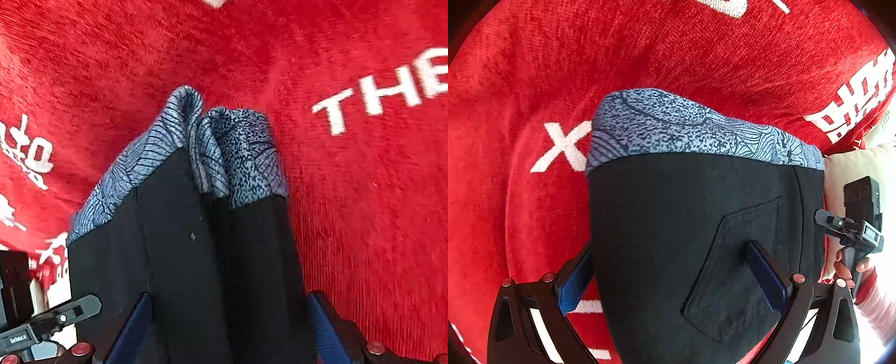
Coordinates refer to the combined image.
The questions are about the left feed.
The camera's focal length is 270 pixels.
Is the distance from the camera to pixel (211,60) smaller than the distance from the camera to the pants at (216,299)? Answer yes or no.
No.

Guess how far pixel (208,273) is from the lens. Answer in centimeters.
It's 10.0 centimeters away.

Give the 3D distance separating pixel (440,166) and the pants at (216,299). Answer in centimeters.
I get 11.2 centimeters.

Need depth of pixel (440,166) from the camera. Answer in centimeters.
I'd say 8.9 centimeters.

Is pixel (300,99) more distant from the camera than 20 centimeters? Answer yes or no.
No.

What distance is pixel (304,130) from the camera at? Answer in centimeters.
I'd estimate 14.9 centimeters.

